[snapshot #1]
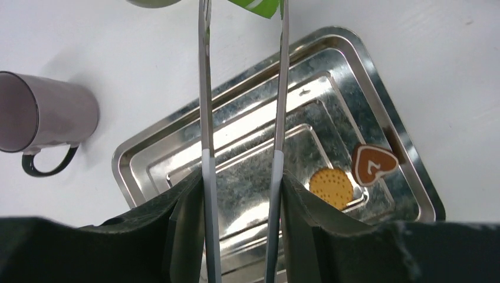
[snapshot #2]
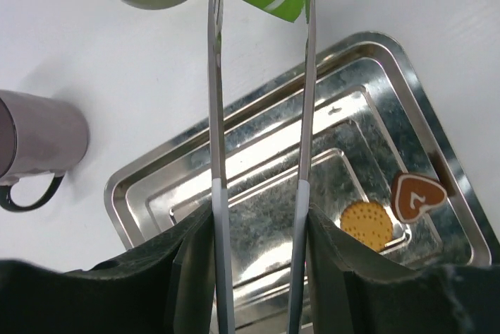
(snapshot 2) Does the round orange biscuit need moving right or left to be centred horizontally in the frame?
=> left
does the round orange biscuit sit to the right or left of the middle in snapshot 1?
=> right
